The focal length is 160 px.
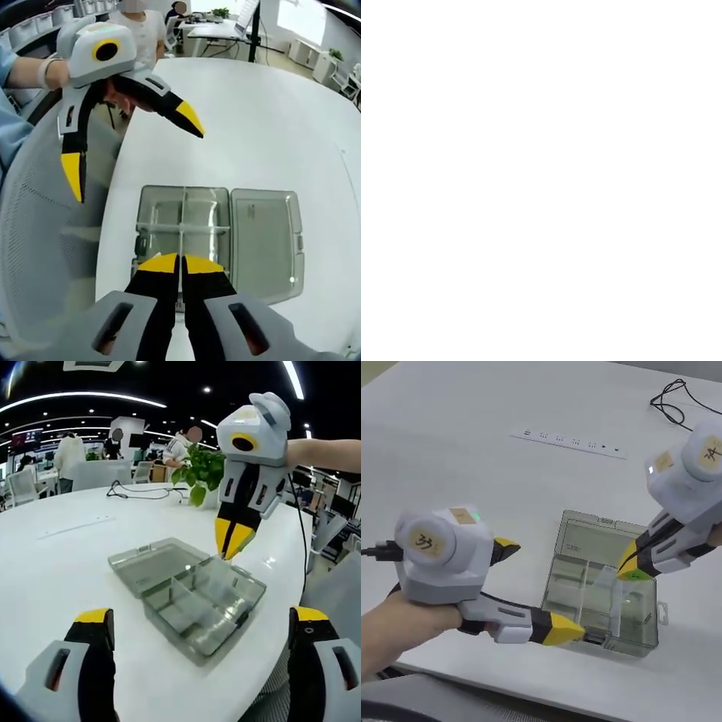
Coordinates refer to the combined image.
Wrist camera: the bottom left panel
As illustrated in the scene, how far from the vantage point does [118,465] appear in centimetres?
106.2

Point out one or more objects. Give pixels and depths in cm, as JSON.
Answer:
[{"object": "box", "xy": [181, 621], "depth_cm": 21.0}]

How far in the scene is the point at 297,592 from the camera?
0.893 feet

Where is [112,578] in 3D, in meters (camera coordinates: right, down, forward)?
(-0.128, 0.068, 0.271)

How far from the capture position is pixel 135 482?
2.678 metres

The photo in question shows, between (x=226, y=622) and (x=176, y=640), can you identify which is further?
(x=176, y=640)

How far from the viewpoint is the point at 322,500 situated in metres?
3.172

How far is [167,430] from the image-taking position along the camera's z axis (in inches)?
187.47

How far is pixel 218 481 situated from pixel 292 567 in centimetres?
46.4

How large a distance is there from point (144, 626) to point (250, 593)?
17.6 centimetres

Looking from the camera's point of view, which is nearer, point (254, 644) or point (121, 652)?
point (121, 652)

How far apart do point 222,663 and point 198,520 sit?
485 mm

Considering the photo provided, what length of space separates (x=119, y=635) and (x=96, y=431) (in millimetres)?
6683

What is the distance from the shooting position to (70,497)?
712 mm

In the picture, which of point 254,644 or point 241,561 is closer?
point 254,644

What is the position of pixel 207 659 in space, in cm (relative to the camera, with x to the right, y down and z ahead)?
(3.0, 14.9, 15.9)

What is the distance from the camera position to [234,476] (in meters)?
0.180

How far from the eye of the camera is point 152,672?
0.452 ft
